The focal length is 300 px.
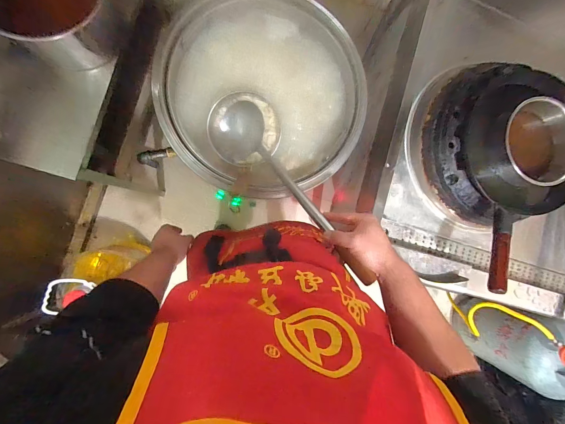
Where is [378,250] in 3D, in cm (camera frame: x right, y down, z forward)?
(15.6, 6.2, 47.8)

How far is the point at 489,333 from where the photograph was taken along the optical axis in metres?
1.387

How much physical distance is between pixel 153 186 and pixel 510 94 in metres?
1.387

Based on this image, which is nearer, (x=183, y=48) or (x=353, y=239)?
(x=353, y=239)

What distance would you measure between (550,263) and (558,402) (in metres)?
0.861

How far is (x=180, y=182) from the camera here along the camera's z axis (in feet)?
4.741

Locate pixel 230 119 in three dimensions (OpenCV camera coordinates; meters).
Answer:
(-0.125, -0.222, 0.719)

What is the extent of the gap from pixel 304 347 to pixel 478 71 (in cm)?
83.2

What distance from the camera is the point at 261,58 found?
29.32 inches

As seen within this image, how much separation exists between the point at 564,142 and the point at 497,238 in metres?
0.304

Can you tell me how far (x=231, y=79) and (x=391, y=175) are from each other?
472 millimetres

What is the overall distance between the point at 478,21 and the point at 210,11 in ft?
2.391

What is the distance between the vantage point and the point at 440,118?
0.732 m

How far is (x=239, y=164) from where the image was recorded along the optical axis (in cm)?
75.0

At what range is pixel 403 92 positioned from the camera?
0.766 meters

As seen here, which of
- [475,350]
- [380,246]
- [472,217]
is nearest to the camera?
[380,246]

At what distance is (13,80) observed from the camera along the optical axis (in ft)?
2.207

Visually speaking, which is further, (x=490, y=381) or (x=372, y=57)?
(x=490, y=381)

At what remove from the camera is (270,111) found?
754 mm

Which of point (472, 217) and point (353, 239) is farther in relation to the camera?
point (472, 217)

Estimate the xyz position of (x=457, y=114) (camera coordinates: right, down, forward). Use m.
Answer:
(0.427, -0.238, 0.711)

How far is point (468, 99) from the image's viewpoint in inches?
27.80

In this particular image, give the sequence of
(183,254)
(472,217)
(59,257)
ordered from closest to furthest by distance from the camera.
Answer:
(183,254), (472,217), (59,257)
